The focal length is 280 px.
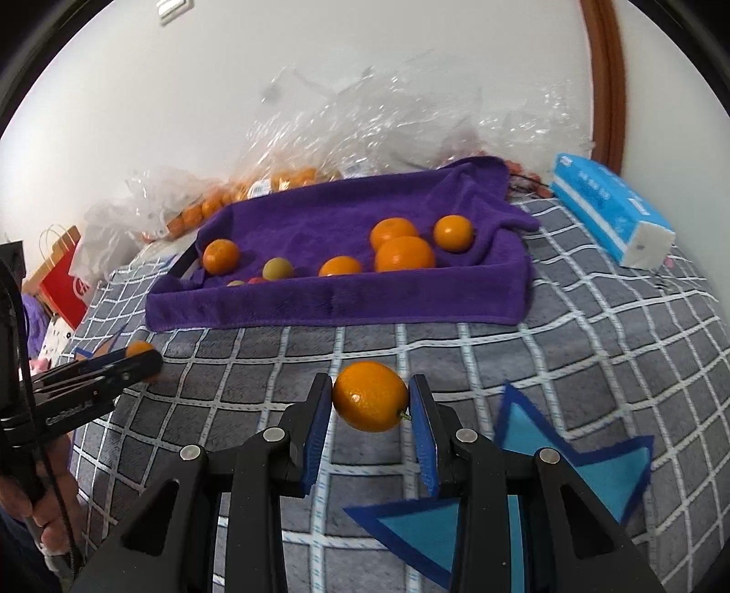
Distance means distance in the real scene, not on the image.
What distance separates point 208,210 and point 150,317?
11.06 inches

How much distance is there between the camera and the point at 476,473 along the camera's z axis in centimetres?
6.0

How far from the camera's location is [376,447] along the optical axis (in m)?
0.132

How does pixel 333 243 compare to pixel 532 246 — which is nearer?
pixel 532 246

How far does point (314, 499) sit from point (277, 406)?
2.51 inches

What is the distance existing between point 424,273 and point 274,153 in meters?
0.362

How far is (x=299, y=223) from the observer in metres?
0.326

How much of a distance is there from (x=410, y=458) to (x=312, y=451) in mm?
69

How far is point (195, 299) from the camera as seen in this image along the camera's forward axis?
0.661ft

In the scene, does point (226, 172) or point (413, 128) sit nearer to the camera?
point (413, 128)

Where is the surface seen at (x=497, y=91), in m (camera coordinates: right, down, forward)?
(0.215, -0.374, 0.333)

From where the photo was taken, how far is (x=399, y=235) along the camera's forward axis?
0.727ft

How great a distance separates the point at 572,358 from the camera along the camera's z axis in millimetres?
137

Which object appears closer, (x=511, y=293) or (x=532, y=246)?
(x=511, y=293)

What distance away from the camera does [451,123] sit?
0.290m

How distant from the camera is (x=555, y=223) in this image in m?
0.240

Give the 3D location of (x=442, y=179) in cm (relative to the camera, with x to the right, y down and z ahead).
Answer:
(8.6, -15.6, 30.1)

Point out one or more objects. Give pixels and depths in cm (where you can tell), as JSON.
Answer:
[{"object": "purple towel", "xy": [338, 300], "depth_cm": 18.8}, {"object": "red paper bag", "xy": [64, 282]}, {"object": "blue tissue pack", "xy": [612, 214]}]
